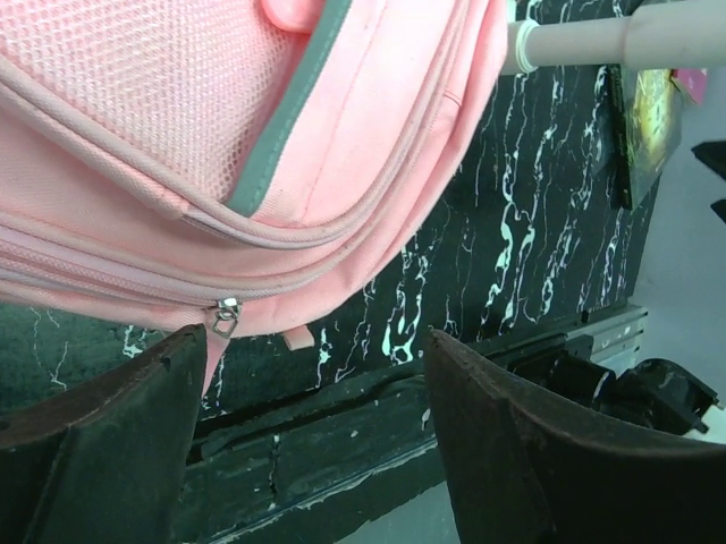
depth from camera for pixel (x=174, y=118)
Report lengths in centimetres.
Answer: 12 centimetres
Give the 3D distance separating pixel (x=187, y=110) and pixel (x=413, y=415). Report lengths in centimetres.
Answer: 37 centimetres
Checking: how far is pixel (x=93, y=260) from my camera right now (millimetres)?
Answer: 132 millimetres
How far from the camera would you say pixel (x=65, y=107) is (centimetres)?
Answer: 10 centimetres
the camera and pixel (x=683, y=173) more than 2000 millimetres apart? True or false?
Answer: False
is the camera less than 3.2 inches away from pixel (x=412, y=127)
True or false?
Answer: False
